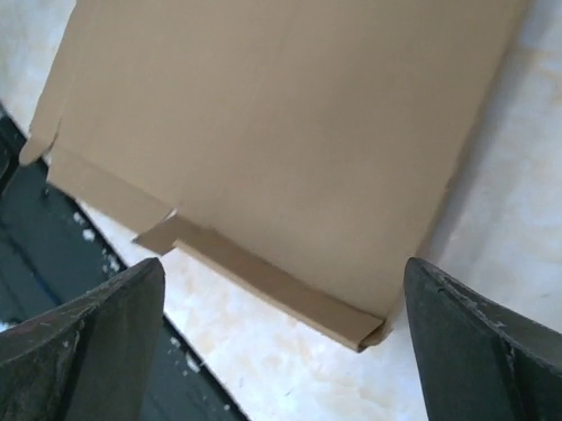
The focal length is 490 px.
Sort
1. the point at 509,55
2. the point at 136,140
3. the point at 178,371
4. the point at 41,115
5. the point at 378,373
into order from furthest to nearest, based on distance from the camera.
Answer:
the point at 41,115, the point at 136,140, the point at 178,371, the point at 378,373, the point at 509,55

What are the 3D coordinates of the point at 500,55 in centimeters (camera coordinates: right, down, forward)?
(11.4, -8.0, 24.5)

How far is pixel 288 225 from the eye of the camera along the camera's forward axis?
0.294 m

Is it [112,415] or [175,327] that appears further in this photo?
[175,327]

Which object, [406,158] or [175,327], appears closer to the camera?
[406,158]

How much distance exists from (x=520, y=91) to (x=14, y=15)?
41.1 cm

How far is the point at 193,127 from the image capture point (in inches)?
12.93

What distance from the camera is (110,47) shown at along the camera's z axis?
0.367 metres

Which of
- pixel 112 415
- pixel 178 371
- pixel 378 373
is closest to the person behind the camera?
pixel 112 415

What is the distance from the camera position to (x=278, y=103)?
301 mm

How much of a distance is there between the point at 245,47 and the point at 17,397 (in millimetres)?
278

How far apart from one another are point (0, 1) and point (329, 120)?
0.340 m

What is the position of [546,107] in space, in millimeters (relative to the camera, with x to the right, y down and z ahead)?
(132, -51, 234)

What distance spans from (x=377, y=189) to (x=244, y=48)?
0.422 ft

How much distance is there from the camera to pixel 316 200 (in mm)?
286

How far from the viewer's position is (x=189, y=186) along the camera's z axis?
327 mm

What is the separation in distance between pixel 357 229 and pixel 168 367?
0.159 metres

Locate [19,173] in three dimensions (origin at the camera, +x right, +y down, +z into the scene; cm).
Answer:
(-21.4, -3.1, 40.2)

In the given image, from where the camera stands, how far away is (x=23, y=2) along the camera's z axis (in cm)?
41.6

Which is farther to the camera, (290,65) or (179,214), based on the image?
(179,214)

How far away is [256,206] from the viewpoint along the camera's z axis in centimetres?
30.4

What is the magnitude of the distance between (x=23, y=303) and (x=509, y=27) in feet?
1.260

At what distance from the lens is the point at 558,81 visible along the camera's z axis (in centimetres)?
23.3
